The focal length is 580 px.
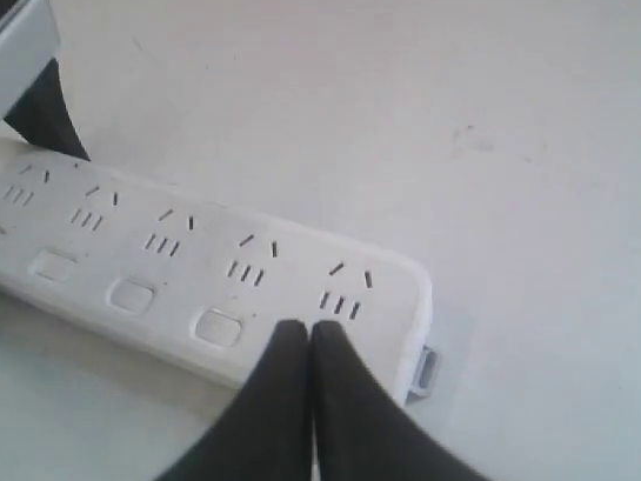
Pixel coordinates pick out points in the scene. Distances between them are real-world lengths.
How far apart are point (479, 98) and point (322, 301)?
0.165 m

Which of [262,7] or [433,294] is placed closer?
[433,294]

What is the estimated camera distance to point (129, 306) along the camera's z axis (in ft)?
0.730

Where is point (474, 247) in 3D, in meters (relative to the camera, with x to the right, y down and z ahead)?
(0.070, 0.003, 0.270)

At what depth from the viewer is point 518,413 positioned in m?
0.231

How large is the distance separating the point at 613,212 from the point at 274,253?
0.519 ft

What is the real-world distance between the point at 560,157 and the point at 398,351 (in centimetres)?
14.8

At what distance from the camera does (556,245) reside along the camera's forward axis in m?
0.266

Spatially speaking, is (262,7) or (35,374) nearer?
(35,374)

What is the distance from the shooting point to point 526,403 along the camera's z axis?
0.232m

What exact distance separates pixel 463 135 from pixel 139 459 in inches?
8.51

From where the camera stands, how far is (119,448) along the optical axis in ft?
0.792

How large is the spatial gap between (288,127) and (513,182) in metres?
0.121

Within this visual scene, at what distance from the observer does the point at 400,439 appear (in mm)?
77

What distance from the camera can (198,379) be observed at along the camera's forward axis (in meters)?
0.252

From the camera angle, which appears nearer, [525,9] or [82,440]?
[82,440]

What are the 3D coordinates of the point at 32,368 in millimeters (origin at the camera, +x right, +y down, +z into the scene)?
(-132, 58, 265)

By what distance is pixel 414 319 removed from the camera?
0.210 meters

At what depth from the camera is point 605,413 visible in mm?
228

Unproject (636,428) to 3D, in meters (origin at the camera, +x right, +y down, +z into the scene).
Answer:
(0.116, 0.069, 0.224)

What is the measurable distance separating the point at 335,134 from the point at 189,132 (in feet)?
0.276
